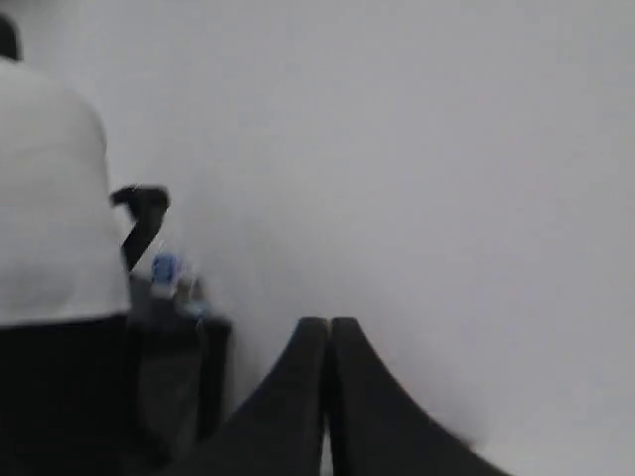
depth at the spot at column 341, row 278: 15.3 in
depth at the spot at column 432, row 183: 13.6 in
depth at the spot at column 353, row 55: 15.9 in
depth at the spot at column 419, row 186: 13.9 in
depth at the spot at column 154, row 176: 22.9 in
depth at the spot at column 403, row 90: 14.6 in
